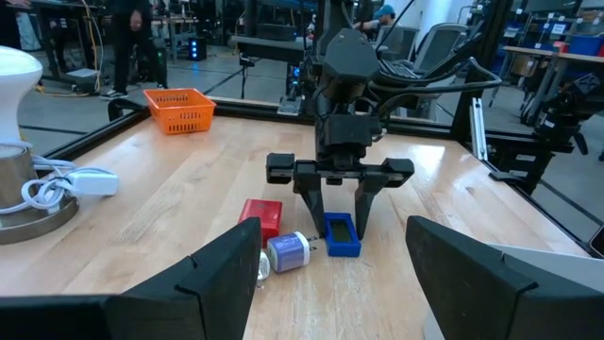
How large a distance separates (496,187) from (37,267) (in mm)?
644

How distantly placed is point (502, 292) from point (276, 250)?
0.821ft

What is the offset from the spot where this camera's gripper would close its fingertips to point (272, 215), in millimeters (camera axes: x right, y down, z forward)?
(-46, 29, 236)

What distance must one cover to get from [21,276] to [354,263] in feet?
1.034

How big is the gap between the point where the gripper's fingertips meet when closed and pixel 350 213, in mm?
282

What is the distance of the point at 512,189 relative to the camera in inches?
21.15

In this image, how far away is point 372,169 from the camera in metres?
0.385

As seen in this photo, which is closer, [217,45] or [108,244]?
[108,244]

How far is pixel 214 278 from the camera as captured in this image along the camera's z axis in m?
0.066

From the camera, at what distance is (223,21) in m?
4.930

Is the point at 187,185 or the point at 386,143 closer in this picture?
the point at 187,185

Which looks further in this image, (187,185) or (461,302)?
(187,185)

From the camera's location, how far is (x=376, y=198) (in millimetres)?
459

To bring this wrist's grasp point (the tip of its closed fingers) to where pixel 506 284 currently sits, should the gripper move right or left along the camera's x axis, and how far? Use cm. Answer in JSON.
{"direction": "right", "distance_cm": 3.0}

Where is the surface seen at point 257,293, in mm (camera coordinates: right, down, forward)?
(-44, 111, 282)

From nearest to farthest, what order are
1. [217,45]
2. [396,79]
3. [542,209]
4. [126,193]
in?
1. [126,193]
2. [542,209]
3. [396,79]
4. [217,45]

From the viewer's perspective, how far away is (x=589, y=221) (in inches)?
87.91

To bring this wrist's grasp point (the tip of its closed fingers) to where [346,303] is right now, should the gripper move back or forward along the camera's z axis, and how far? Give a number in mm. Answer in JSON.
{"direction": "forward", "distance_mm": 171}

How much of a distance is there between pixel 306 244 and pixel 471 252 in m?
0.244

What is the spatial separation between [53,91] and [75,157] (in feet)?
14.245

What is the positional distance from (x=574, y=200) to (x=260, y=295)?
315.7 centimetres

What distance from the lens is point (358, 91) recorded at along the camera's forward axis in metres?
0.362

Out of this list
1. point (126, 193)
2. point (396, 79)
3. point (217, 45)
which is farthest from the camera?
point (217, 45)

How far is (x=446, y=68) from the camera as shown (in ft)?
2.273

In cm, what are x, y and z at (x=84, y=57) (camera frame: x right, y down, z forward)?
(-278.1, -146.7, 381.9)

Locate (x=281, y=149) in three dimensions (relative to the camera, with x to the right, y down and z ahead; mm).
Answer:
(-44, -46, 596)

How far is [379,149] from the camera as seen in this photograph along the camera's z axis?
650mm
